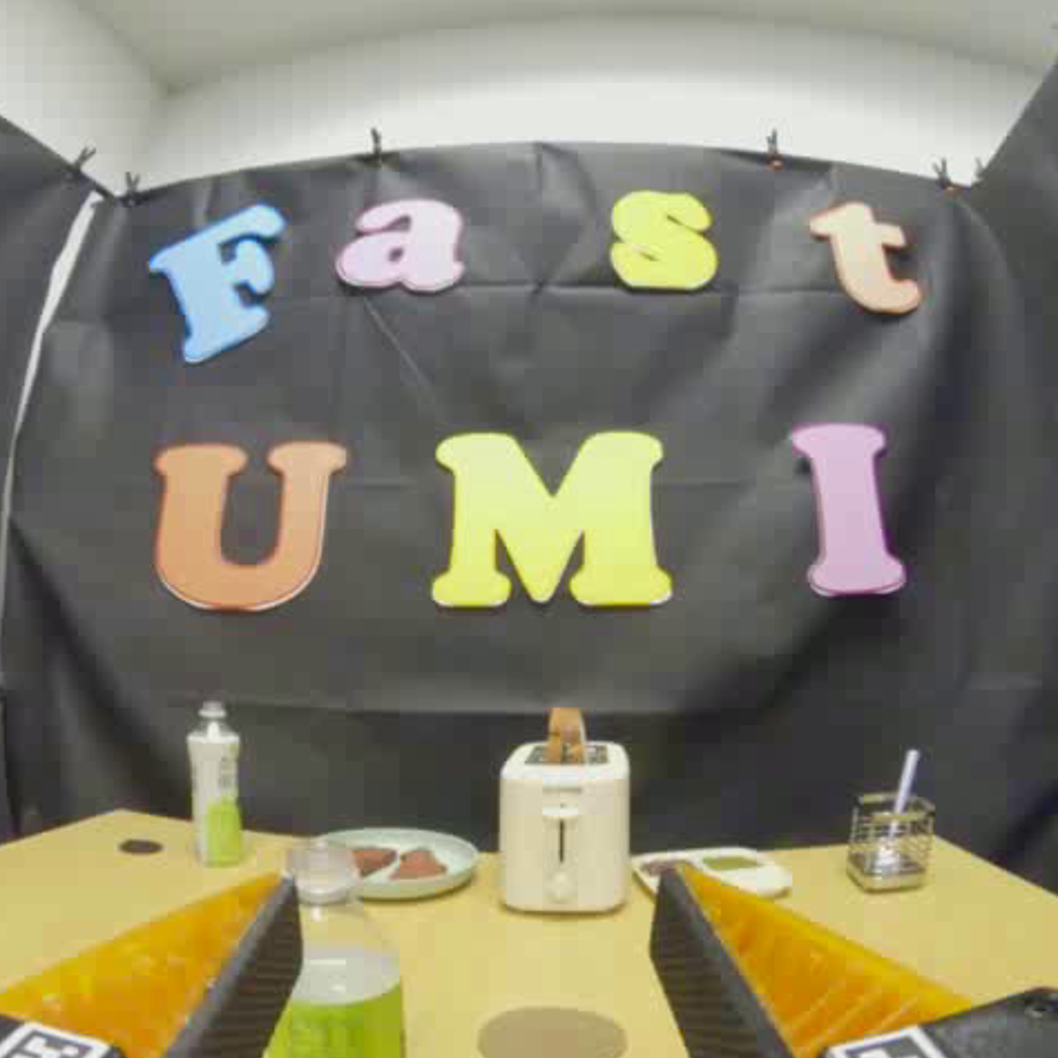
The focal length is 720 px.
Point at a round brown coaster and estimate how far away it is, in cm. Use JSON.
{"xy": [552, 1043], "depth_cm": 35.9}
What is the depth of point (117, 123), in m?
1.115
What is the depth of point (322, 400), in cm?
101.1
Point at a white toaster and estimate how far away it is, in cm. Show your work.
Position in the image: (561, 824)
Edges: (498, 826), (628, 826)
Size in the image = 628 - 498 = 130 px
Real size ≈ 11.7 cm
Distance = focal length × real size / size in the image = 720 × 11.7 / 130 = 64.8 cm
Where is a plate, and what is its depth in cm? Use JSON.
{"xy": [400, 862], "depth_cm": 71.6}
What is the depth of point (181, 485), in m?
0.999
